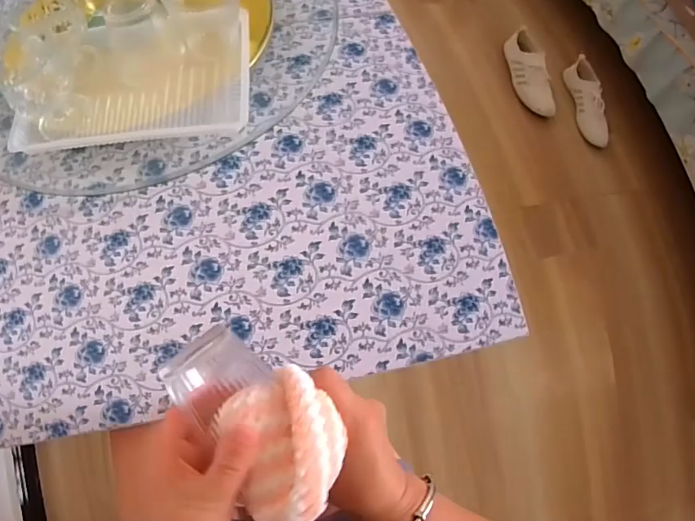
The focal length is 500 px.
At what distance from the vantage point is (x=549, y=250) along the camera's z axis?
117.5 cm

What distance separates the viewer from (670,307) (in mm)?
1192

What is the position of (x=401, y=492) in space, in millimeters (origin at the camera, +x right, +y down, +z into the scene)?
(41, 147, 301)

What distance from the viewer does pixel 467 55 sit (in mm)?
1428

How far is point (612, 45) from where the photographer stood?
4.673ft

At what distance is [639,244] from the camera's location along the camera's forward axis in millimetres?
1245

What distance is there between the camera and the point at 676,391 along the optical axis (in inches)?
44.64

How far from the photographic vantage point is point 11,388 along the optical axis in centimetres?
38.3

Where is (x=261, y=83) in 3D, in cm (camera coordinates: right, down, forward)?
(-8.2, -19.0, 50.8)

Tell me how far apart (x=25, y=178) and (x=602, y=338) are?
1223mm

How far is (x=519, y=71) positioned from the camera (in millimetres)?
1330

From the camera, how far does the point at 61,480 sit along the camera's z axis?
0.83 m

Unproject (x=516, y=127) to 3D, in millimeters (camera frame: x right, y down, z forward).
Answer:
(492, -382, 1335)
